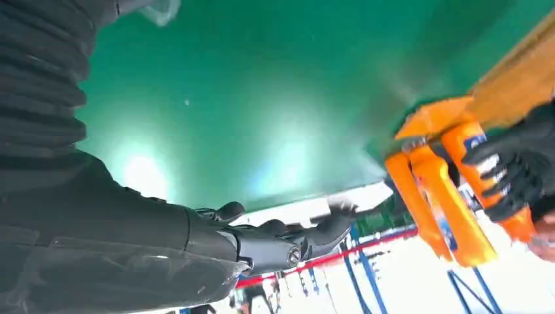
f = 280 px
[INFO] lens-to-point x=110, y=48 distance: 26.2 cm.
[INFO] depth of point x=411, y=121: 56.9 cm.
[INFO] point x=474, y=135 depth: 66.0 cm.
